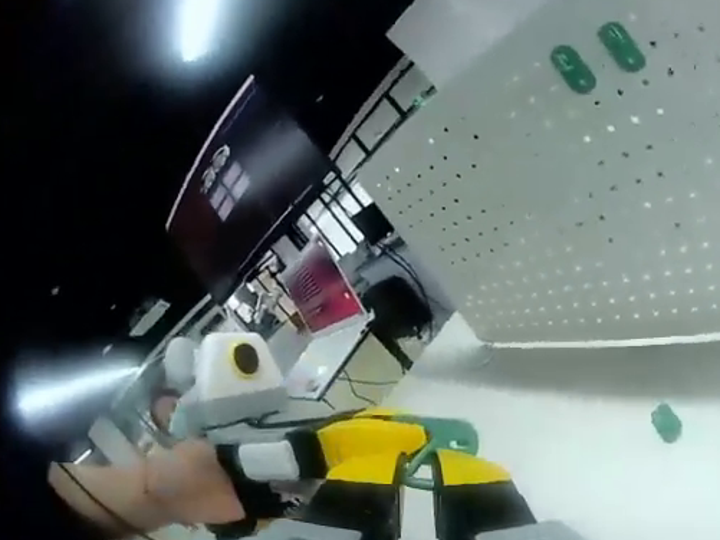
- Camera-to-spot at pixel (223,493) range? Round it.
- about 6 inches
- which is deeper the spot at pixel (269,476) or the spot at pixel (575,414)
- the spot at pixel (575,414)
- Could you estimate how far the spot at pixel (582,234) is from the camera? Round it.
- about 10 inches
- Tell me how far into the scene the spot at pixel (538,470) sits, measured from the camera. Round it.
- about 9 inches
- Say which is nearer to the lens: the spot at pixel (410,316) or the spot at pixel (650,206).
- the spot at pixel (650,206)
